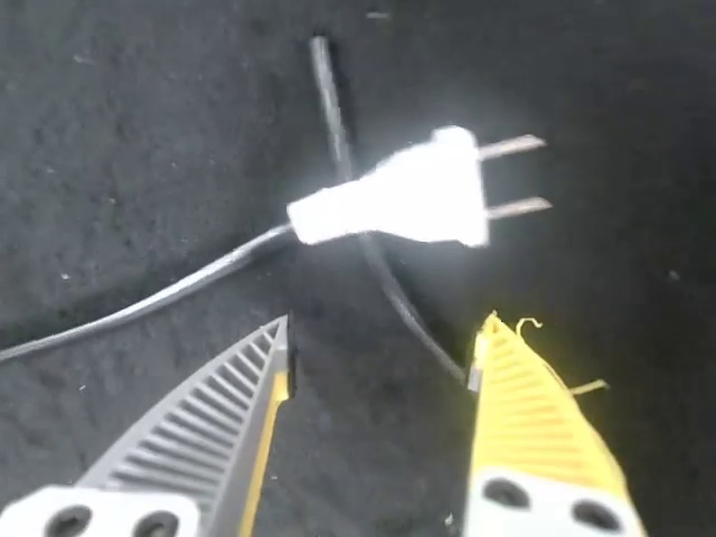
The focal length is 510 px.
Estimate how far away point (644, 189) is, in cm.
12.2
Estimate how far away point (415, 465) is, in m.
0.141
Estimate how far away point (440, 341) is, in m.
0.133
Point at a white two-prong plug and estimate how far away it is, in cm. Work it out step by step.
Location: (408, 201)
Opposite edges: (414, 240), (416, 145)
Size in pixels = sqrt((416 - 414)^2 + (240 - 145)^2) = 95 px
Actual size: about 2.3 cm
Depth = focal length * actual size / size in pixels = 510 * 2.3 / 95 = 12.3 cm
